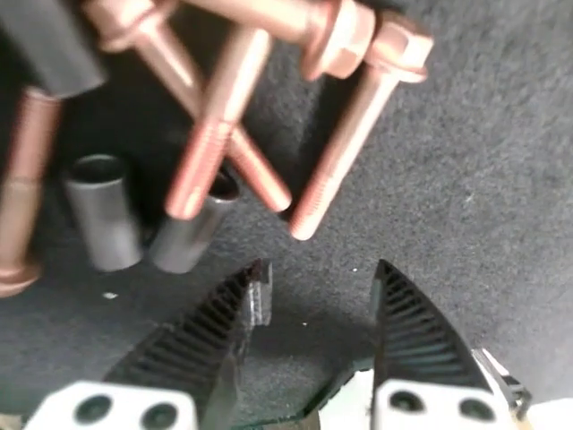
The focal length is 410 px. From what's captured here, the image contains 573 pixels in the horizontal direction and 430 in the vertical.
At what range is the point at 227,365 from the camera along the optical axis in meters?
0.092

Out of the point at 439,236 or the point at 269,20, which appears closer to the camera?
the point at 269,20

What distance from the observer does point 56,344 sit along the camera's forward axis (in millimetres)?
184

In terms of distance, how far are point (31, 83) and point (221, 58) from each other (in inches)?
1.86

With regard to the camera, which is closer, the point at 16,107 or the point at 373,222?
the point at 16,107

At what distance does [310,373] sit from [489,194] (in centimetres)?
13.1

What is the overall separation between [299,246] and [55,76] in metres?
0.097

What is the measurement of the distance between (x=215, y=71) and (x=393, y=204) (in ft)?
0.265

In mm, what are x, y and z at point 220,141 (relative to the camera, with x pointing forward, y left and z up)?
(98, 15, 16)

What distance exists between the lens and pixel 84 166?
115mm

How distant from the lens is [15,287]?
0.133 meters

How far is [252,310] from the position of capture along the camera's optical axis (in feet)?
0.394

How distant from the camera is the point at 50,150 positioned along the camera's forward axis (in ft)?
0.388

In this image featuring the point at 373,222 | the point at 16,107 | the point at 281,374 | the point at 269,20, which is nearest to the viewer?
the point at 269,20

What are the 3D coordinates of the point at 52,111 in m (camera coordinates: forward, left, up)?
(0.105, 0.059, 0.025)

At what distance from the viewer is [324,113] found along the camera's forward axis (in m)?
0.121

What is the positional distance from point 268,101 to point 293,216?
0.129ft

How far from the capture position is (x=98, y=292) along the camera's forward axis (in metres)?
0.164

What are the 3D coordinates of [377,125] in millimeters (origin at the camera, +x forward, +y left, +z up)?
(124, -29, 25)

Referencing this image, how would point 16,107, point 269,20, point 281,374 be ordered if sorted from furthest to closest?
1. point 281,374
2. point 16,107
3. point 269,20

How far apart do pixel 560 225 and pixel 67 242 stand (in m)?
0.184

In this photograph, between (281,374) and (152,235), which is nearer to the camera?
(152,235)

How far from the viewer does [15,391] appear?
207mm
